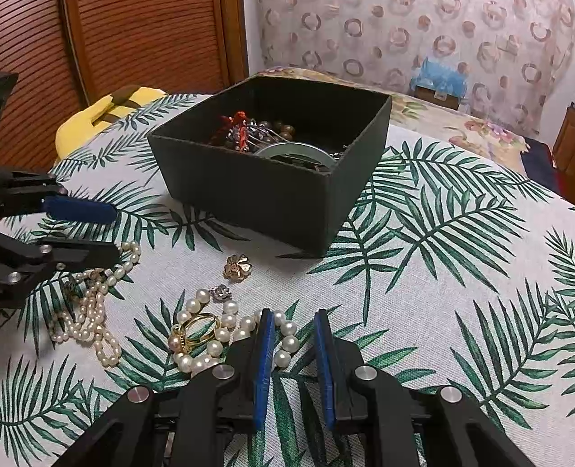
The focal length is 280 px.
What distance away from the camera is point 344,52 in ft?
5.554

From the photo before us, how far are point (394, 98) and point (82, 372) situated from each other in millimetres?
1328

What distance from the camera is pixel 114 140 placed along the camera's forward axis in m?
0.304

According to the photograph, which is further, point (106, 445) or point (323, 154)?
point (323, 154)

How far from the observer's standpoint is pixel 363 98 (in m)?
0.194

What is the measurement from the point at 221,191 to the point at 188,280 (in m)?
0.054

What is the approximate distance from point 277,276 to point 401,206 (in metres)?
0.099

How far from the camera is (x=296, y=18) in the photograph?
1631 mm

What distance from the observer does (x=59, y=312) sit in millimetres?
135

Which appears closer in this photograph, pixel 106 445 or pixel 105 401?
pixel 106 445

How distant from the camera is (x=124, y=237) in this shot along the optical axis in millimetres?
178

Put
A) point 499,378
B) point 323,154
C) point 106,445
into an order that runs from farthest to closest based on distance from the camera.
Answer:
point 323,154 → point 499,378 → point 106,445

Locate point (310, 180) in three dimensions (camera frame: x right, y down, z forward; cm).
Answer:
(1.0, -2.3, 11.9)

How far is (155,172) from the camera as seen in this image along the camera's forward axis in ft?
0.766

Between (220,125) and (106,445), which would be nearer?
(106,445)

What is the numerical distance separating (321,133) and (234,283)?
153 mm

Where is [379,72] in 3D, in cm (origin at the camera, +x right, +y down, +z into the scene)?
(64.5, -116.4, 168.1)

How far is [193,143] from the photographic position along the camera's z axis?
0.142 meters

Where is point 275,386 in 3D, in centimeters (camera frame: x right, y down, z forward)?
(-0.6, 6.7, 10.9)

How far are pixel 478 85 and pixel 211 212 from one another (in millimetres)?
2038

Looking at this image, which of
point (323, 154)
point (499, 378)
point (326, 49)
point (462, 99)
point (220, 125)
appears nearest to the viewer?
point (499, 378)

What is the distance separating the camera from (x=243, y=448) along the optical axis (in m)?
0.090

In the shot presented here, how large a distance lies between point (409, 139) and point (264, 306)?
0.700 ft
